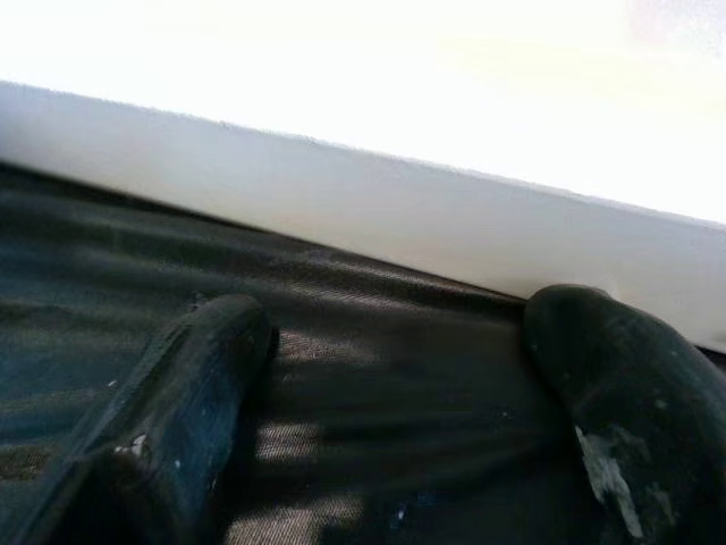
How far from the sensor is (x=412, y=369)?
0.097 m

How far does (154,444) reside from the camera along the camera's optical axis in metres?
0.056

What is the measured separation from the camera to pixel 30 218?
12.8 cm

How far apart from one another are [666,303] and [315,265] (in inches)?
2.96

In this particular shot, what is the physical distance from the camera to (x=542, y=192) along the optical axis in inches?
2.99

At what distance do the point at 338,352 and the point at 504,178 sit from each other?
0.165 feet

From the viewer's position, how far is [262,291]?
11.0cm

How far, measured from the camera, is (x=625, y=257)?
0.083 meters

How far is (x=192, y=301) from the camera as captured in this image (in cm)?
10.9

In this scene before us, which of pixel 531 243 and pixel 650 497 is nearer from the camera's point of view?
pixel 650 497

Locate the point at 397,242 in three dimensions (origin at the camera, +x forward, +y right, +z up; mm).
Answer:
(103, 8, 5)

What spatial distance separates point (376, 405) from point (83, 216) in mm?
94

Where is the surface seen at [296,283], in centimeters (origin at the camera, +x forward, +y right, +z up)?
(11.0, -1.6, -0.4)

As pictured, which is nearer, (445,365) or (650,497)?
(650,497)

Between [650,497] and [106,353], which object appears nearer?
[650,497]

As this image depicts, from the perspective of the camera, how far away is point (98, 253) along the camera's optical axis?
122mm

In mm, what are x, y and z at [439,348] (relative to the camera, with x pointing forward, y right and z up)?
(99, 17, -18)

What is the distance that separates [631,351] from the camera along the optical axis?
6.7cm

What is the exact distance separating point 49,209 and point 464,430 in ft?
0.400

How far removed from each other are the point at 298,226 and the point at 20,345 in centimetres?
6.9

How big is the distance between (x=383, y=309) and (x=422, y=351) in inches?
0.52
